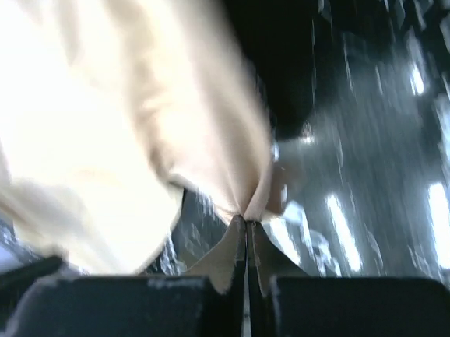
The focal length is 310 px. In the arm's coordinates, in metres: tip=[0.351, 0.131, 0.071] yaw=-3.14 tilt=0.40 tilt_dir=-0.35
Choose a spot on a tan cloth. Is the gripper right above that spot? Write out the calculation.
Tan cloth: at (128, 97)
Spot straight below the gripper: (267, 181)
Gap right in the picture ≈ -0.117 m
Gap up in the picture ≈ 0.014 m
Picture right, in the arm's axes = (cos(yaw), sin(yaw)) = (cos(-3.14), sin(-3.14)) = (-1.000, -0.002)
Picture up, in the arm's axes = (-sin(yaw), cos(yaw)) = (0.002, -1.000)
Move = gap right × picture right + gap up × picture up = -0.117 × (-1.000, -0.002) + 0.014 × (0.002, -1.000) = (0.117, -0.014) m
Target = tip + move = (0.351, 0.131) + (0.117, -0.014) = (0.468, 0.117) m
Distance to move = √(0.117² + (-0.014)²) = 0.118 m
Lined up (within 0.02 m)? 0.118 ≥ 0.02, so no
